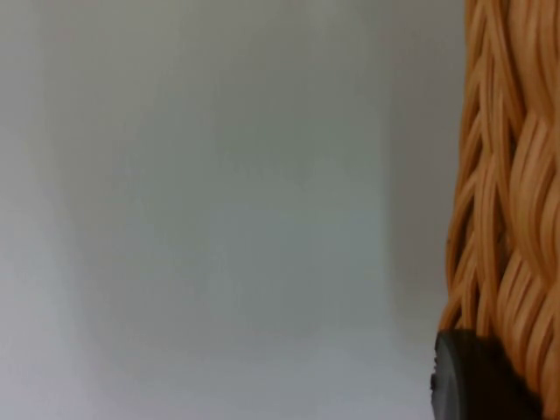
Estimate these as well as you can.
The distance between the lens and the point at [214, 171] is 22.4 cm.
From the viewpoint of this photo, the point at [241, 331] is 24.4 cm away.
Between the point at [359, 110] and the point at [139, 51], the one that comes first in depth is the point at [139, 51].
